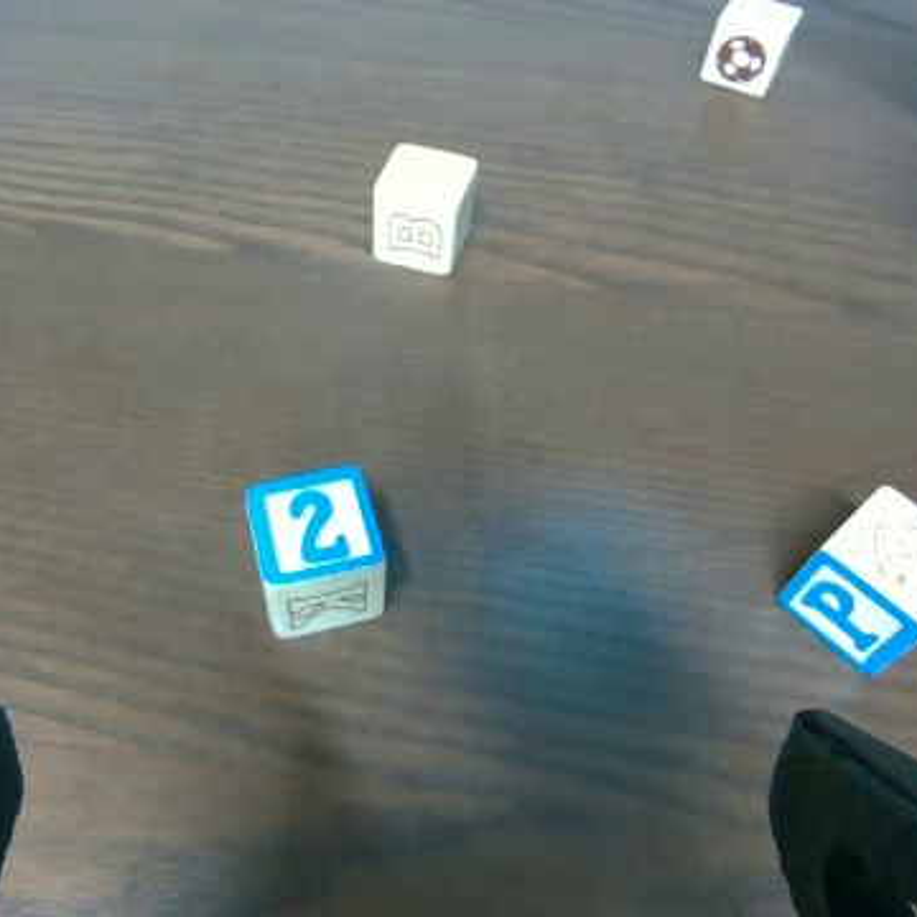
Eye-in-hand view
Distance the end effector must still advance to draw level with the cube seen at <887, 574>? 9.6 centimeters
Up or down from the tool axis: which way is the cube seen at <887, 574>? Down
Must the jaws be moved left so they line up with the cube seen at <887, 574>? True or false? False
